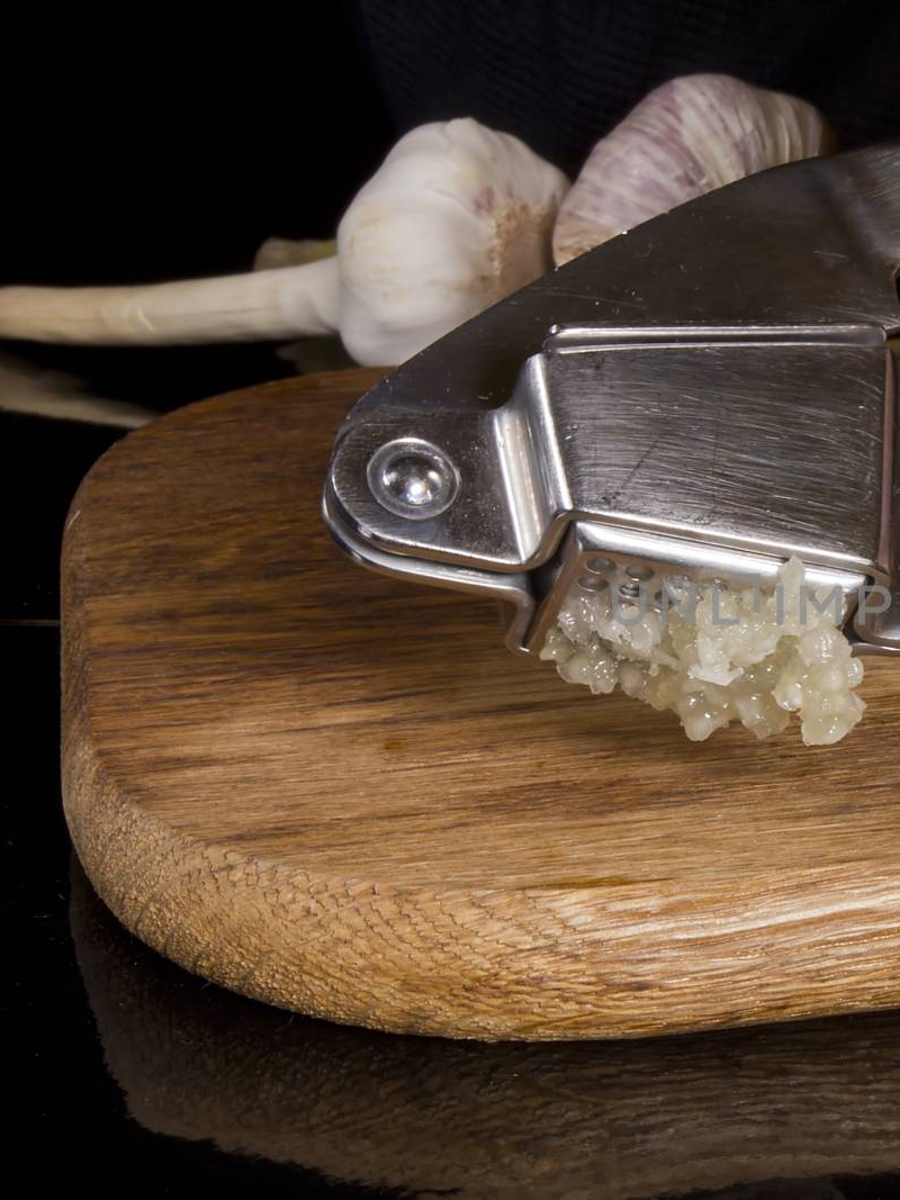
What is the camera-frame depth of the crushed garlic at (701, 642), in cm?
40.1
